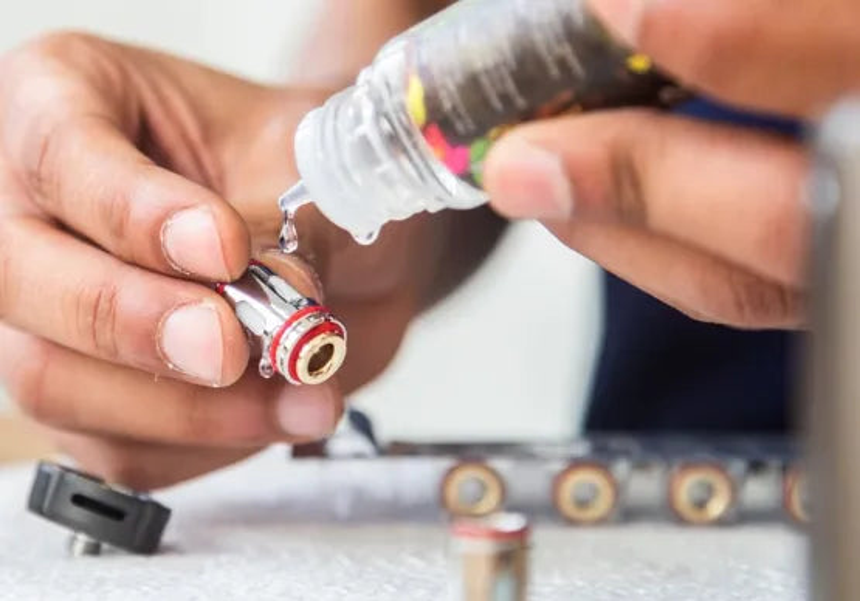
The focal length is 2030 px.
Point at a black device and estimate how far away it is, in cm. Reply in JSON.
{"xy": [96, 511], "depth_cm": 33.7}
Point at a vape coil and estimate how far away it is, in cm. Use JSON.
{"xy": [287, 327], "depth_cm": 30.2}
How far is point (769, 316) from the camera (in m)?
0.28
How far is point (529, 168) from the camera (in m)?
0.25
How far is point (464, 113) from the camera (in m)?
0.26
